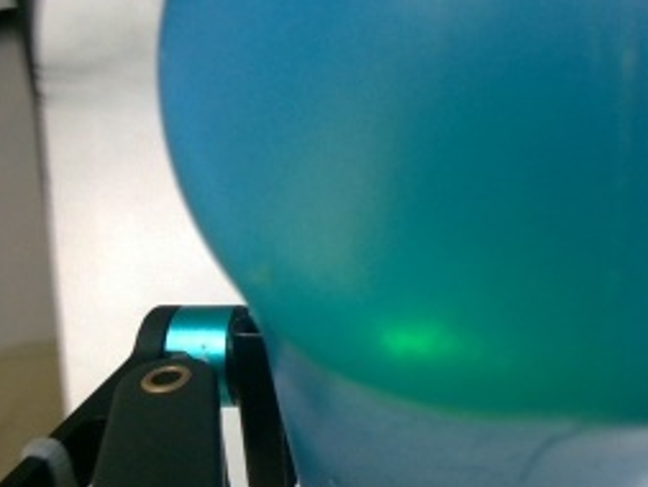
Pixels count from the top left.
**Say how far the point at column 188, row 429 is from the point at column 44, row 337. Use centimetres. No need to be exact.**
119

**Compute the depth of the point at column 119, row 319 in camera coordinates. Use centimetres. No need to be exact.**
29

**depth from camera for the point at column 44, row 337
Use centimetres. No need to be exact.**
113

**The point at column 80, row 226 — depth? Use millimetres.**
337

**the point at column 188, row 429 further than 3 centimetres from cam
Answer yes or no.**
yes

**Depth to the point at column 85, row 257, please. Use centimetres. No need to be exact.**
32

